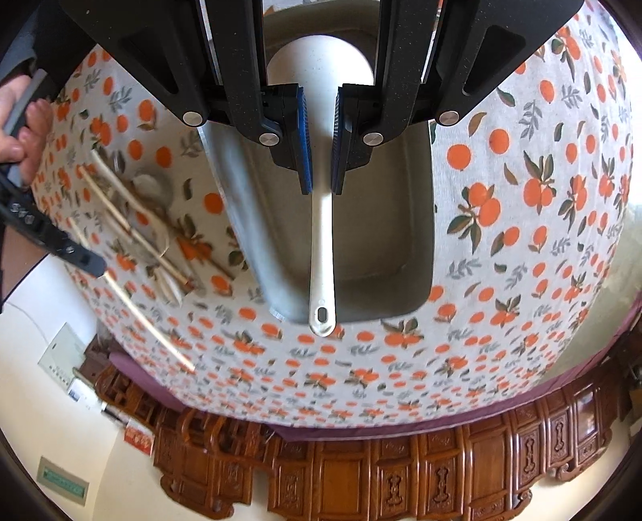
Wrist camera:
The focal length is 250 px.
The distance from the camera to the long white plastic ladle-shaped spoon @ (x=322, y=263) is 11.4 centimeters.
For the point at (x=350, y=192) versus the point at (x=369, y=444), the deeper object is the point at (x=369, y=444).
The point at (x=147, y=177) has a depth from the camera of 19.0 centimeters.
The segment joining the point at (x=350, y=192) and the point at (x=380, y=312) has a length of 9.4 centimeters.
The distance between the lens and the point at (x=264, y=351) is 31.3 centimeters.
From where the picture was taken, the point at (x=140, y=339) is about 37.2 centimeters away.
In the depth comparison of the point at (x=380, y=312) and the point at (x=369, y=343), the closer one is the point at (x=380, y=312).
